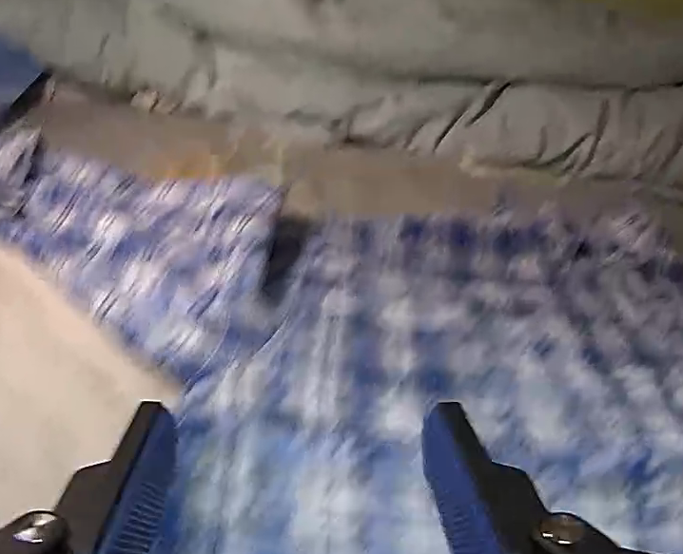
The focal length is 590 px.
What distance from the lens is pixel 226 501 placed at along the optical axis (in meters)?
0.23

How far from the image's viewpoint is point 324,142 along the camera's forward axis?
27.93 inches

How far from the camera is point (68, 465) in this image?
236 mm

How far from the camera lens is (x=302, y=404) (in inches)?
11.52

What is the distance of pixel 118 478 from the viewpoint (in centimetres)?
8.6

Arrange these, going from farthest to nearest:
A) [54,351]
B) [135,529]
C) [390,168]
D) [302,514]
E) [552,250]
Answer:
[390,168], [552,250], [54,351], [302,514], [135,529]

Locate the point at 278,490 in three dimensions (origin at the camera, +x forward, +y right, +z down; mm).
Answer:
(244, -27, 94)

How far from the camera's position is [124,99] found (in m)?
0.77

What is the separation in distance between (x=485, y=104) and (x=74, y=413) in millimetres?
637

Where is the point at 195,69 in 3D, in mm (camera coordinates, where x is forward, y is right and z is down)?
(724, -191, -275)

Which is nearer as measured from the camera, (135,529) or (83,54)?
(135,529)

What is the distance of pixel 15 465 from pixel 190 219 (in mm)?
257

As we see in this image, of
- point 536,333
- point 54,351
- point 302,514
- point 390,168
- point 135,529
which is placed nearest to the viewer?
point 135,529

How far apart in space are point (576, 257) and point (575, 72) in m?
0.35

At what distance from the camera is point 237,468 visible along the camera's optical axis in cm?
25.2

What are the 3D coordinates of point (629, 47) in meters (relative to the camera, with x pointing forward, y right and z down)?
(0.741, 0.430, -0.332)

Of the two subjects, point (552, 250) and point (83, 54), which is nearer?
point (552, 250)

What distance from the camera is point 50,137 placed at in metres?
0.62

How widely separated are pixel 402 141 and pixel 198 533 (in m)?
0.60

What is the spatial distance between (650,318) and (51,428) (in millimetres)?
441

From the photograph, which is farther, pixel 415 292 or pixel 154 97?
pixel 154 97

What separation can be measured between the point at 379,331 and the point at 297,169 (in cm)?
30.8

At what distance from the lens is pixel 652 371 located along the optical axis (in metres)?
0.37
